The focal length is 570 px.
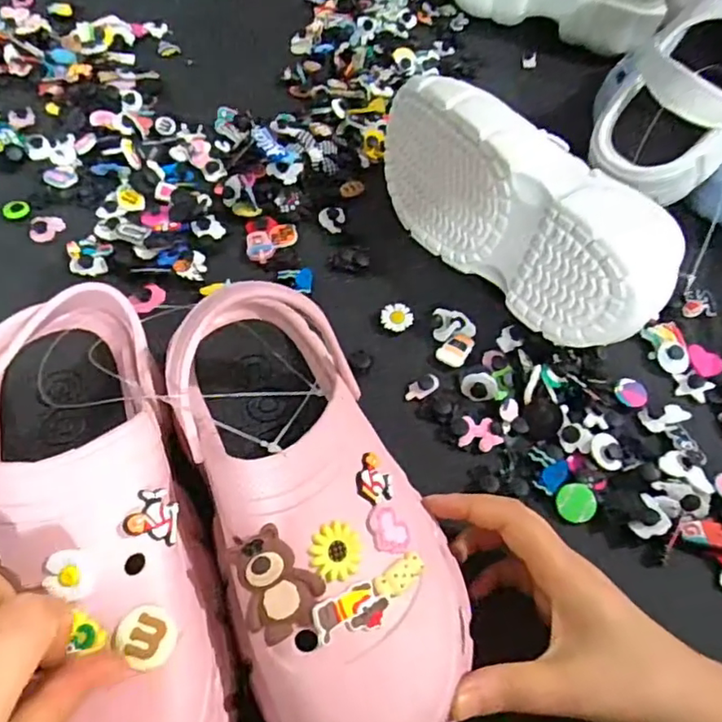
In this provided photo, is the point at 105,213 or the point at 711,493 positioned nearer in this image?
the point at 711,493

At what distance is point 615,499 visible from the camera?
0.36 m

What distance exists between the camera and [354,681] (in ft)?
0.76

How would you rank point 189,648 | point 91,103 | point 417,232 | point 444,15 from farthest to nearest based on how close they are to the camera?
1. point 444,15
2. point 91,103
3. point 417,232
4. point 189,648

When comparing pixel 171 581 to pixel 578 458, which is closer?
pixel 171 581

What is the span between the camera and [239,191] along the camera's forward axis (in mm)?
476

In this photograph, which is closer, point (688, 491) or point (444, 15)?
point (688, 491)

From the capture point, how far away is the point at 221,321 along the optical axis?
347 millimetres

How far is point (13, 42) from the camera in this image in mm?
570

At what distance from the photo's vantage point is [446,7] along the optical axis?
2.277ft

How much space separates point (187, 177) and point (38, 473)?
13.37 inches

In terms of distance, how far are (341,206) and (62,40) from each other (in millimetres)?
360

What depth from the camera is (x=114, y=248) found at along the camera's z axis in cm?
44.6

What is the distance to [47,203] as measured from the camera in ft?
1.55

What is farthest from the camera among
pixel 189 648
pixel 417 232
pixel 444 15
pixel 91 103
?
pixel 444 15

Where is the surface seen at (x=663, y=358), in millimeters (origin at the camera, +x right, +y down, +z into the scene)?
(225, -2, 421)

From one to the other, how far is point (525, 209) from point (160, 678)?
0.34 m

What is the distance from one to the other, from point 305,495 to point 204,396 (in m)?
0.11

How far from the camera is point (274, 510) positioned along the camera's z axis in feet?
0.78

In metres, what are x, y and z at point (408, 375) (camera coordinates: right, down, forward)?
(0.034, 0.010, 0.408)

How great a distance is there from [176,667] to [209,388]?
0.14 metres

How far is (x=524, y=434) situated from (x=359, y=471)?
158 millimetres

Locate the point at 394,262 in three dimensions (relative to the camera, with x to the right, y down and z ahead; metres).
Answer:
(0.027, -0.080, 0.460)
